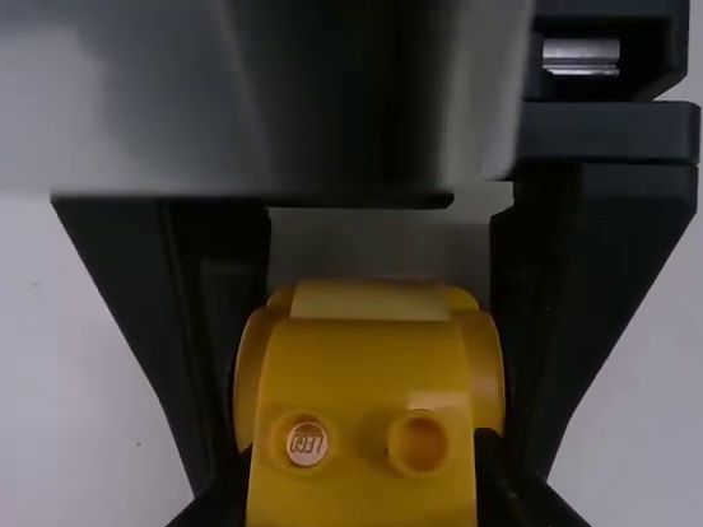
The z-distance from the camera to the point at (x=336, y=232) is 15.3 centimetres.
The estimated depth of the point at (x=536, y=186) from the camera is 9.5 centimetres.
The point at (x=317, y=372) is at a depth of 8.0 centimetres.
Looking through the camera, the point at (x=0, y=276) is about 15.1 centimetres away.
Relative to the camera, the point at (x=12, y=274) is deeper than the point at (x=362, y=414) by 7.5 centimetres.
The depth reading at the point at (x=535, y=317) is 8.7 centimetres.
